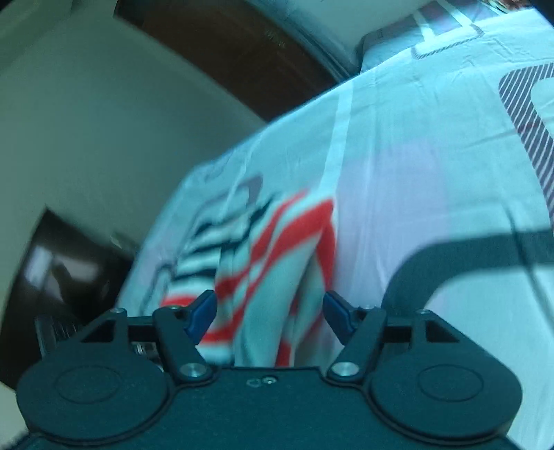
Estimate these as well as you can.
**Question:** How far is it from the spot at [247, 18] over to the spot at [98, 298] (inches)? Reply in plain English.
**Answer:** approx 83.7 in

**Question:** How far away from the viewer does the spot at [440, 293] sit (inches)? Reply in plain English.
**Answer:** Roughly 4.4 in.

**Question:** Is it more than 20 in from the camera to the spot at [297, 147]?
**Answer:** no

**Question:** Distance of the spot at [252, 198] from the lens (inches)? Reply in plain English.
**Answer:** Depth: 13.9 in.

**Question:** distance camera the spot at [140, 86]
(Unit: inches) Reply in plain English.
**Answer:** The camera is 66.7 in from the spot at [140, 86].

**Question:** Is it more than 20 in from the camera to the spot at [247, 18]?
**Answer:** yes

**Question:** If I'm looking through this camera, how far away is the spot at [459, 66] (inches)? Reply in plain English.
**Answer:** Looks like 6.1 in.

